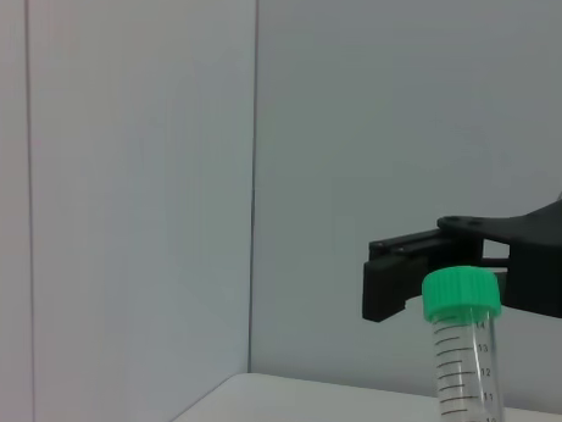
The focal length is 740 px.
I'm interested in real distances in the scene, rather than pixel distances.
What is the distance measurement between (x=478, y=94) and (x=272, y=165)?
0.238 meters

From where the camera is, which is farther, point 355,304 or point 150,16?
point 355,304

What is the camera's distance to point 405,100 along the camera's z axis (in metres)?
0.795

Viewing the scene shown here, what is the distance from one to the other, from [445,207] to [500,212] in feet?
0.187

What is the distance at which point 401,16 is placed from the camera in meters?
0.786

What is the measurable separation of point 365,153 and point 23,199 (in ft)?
1.368

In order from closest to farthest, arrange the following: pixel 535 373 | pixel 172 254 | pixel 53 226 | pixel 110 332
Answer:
pixel 53 226
pixel 110 332
pixel 172 254
pixel 535 373

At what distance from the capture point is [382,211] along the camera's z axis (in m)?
0.817

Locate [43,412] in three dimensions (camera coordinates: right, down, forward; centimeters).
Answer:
(-16.8, 14.3, 53.1)

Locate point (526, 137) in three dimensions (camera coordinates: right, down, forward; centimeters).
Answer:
(25.2, -7.6, 76.2)

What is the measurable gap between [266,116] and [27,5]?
0.389 meters

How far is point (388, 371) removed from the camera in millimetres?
839

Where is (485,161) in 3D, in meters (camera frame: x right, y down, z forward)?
(0.215, -0.052, 0.777)

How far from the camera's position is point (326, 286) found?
2.782 ft

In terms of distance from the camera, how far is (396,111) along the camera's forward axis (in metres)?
0.799

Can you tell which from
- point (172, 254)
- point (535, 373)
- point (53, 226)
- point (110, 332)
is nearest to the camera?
point (53, 226)

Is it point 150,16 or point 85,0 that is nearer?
point 85,0

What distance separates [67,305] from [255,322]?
0.362 metres

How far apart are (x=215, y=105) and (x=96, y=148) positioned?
0.201 m

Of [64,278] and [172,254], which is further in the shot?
[172,254]

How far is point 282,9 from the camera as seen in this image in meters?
0.823

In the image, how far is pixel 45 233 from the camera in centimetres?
51.7

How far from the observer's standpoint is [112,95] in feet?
1.898
